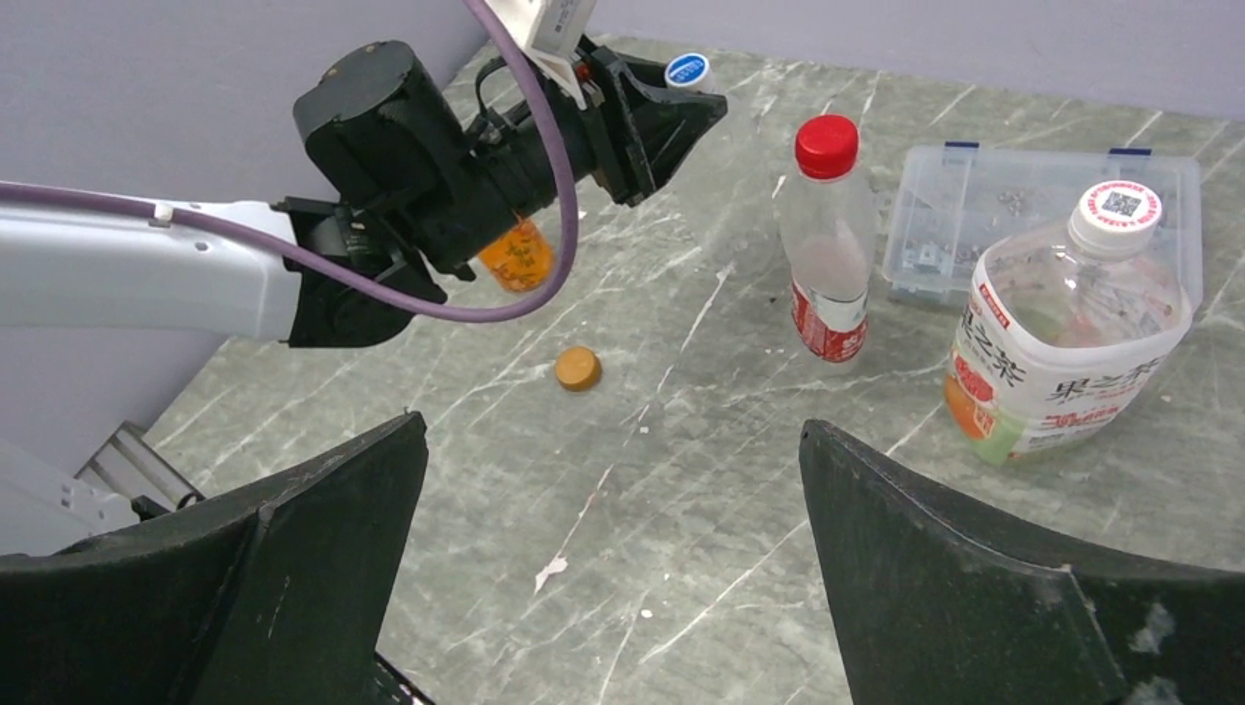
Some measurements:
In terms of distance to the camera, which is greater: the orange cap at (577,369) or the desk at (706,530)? The orange cap
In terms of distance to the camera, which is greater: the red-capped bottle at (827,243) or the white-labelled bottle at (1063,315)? The red-capped bottle
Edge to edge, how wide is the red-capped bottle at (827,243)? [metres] ~0.057m
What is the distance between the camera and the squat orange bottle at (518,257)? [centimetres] ~59.9cm
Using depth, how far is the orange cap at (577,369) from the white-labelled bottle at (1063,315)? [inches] ~14.5in
